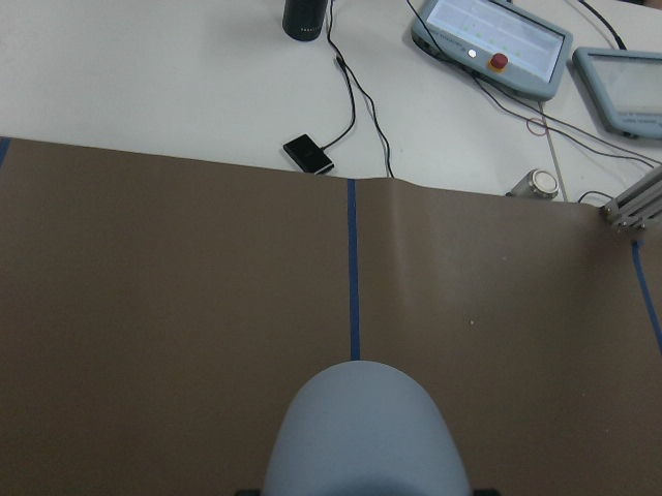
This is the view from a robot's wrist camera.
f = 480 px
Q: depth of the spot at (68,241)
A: The spot at (68,241) sits about 48.9 cm away.
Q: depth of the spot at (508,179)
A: The spot at (508,179) sits about 71.5 cm away.
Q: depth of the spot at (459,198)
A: The spot at (459,198) sits about 61.2 cm away.
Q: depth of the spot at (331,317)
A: The spot at (331,317) sits about 51.6 cm away.
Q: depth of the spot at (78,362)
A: The spot at (78,362) sits about 44.8 cm away.
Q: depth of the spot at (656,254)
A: The spot at (656,254) sits about 62.4 cm away.
